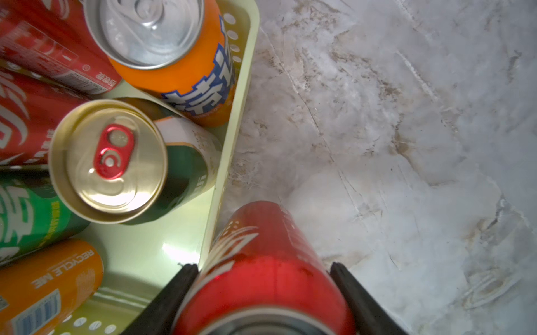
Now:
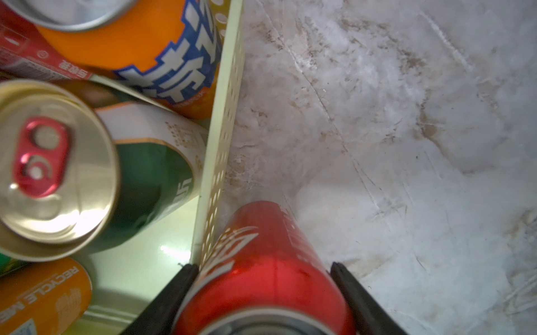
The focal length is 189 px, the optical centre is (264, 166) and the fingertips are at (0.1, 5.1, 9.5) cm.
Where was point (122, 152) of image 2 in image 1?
[169, 152]
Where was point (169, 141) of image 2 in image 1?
[196, 145]
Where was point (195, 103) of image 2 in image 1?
[210, 115]
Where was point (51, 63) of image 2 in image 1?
[90, 74]
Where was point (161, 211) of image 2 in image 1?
[186, 197]
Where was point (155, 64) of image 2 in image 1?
[191, 90]
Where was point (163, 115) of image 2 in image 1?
[190, 125]
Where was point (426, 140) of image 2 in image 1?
[400, 156]
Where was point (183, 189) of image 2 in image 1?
[200, 182]
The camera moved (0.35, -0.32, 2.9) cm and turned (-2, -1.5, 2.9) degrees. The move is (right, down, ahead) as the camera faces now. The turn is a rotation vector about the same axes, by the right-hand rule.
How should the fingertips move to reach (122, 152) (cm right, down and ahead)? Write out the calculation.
Match in image 1: (169, 152)
Lens distortion: small
Without the rotation = (169, 152) rotated by (2, 1.5, -2.9) degrees = (174, 150)
Disparity in x = 174 − 122 = 52 px
Pixels from centre = 174 − 264 = -90 px
Depth = (focal length × move right − pixels from centre × move ahead) / disparity = (189 × 0.35 − (-90) × 2.9) / 52 = (66.15 − (-261)) / 52 = 327.15 / 52 = 6.3 cm
Right of the camera = (x − centre x) × depth / focal length = (122 − 264) × 6.3 / 189 = -4.7 cm
Down from the camera = (y − centre y) × depth / focal length = (152 − 166) × 6.3 / 189 = -0.5 cm
From the fingertips = (right, down, depth) − fingertips = (-4.7, -0.5, 6.3) − (0.1, 5.1, 9.5) = (-4.8, -5.6, -3.2) cm
Between the fingers? no
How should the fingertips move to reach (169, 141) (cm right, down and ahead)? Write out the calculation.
Match in image 1: (196, 145)
Lens distortion: small
Without the rotation = (196, 145) rotated by (2, 1.5, -2.9) degrees = (200, 142)
Disparity in x = 200 − 169 = 31 px
Pixels from centre = 200 − 264 = -64 px
Depth = (focal length × move right − pixels from centre × move ahead) / disparity = (189 × 0.35 − (-64) × 2.9) / 31 = (66.15 − (-185.6)) / 31 = 251.75 / 31 = 8.1 cm
Right of the camera = (x − centre x) × depth / focal length = (169 − 264) × 8.1 / 189 = -4.1 cm
Down from the camera = (y − centre y) × depth / focal length = (141 − 166) × 8.1 / 189 = -1.1 cm
From the fingertips = (right, down, depth) − fingertips = (-4.1, -1.1, 8.1) − (0.1, 5.1, 9.5) = (-4.2, -6.2, -1.4) cm
Between the fingers? no
